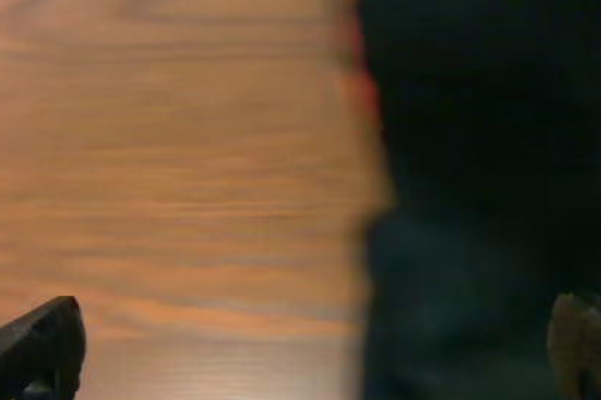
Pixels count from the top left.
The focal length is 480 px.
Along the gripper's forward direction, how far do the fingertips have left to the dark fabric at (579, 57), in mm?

215 mm

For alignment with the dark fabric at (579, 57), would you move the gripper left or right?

right

